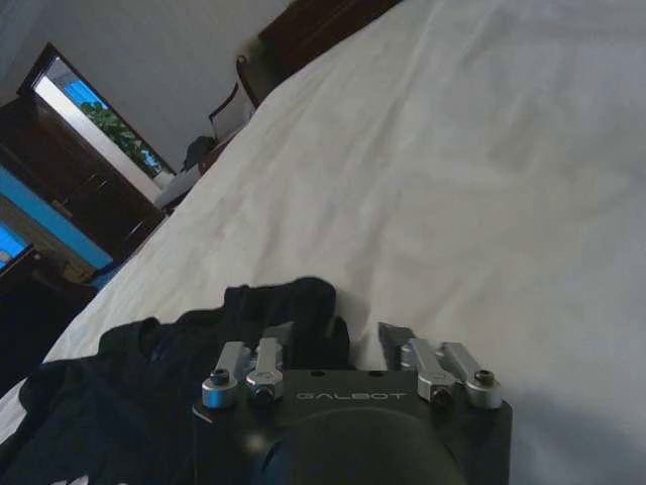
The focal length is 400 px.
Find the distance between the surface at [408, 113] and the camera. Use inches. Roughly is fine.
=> Maybe 18 in.
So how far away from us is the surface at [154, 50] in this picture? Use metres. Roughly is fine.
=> The depth is 3.55 m.
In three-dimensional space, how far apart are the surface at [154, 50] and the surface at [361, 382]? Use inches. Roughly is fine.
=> I get 163 in.
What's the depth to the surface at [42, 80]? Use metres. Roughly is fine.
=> The surface at [42, 80] sits about 4.16 m away.
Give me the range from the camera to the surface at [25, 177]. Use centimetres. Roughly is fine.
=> 405 cm from the camera.
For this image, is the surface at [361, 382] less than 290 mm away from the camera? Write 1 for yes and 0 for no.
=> 1
